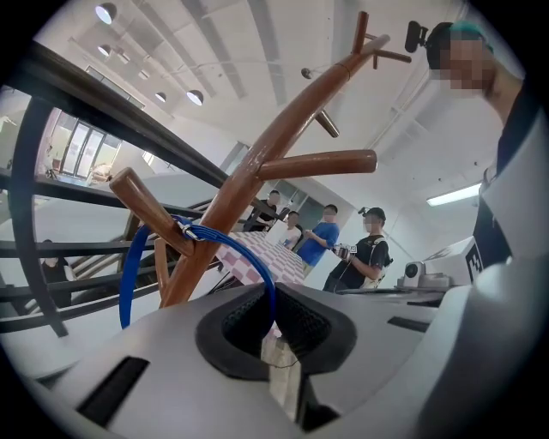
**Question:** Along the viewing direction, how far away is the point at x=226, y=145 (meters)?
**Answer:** The depth is 3.386 meters.

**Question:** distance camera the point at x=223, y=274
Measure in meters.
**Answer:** Roughly 1.322 meters from the viewpoint.

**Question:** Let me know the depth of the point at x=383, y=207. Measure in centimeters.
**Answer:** Maybe 234.5 centimeters.

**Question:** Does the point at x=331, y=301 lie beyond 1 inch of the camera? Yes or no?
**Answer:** Yes

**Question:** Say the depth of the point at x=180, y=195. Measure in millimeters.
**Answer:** 1930 millimeters from the camera.

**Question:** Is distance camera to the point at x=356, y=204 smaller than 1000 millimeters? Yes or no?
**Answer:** No

